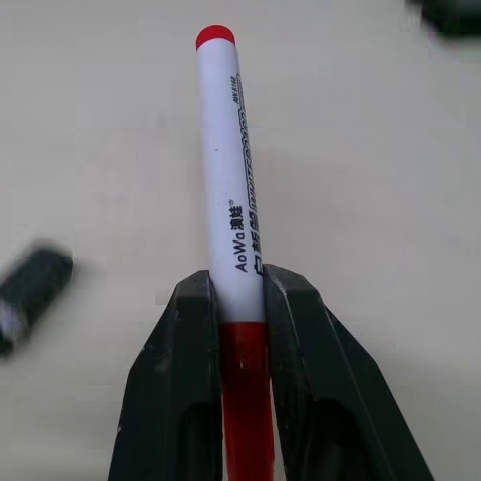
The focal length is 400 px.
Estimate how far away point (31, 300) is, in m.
0.135
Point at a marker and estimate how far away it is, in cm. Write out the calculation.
Location: (233, 224)
Edge pixels: (209, 255), (260, 251)
Size in pixels = sqrt((260 - 209)^2 + (255 - 251)^2) = 51 px
Physical size: about 1.2 cm
Distance from the camera = focal length * physical size / size in pixels = 400 * 1.2 / 51 = 9.4 cm
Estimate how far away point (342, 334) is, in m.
0.069
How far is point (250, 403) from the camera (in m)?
0.083
